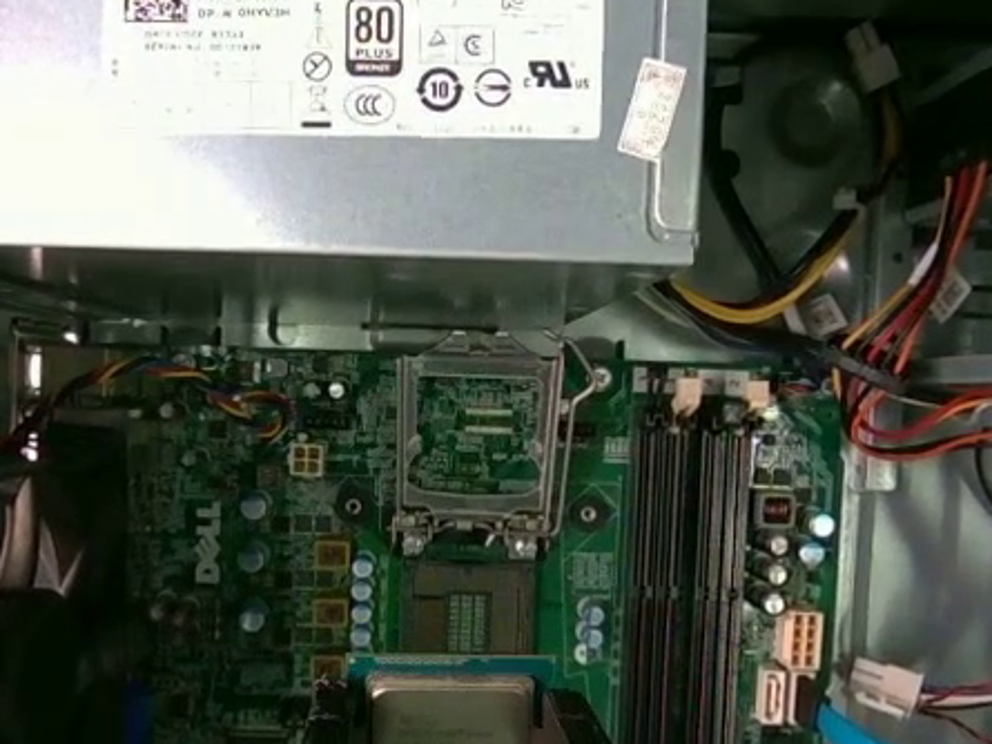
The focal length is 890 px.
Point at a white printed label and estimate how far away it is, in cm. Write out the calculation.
Position in the image: (266, 12)
Edge pixels: (106, 7), (603, 15)
Span in the image = √((603 − 106)² + (15 − 7)²) = 497 px
Actual span ≈ 7.7 cm
Distance = focal length × actual span ÷ span in the image = 890 × 7.7 ÷ 497 = 13.8 cm
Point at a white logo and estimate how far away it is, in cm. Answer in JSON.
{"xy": [210, 515], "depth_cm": 28.3}
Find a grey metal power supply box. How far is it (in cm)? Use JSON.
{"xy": [290, 79], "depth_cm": 13.7}
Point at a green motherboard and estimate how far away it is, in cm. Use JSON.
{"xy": [275, 580], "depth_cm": 28.4}
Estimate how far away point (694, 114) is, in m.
0.14
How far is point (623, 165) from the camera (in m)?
0.14
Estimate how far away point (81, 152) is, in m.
0.14
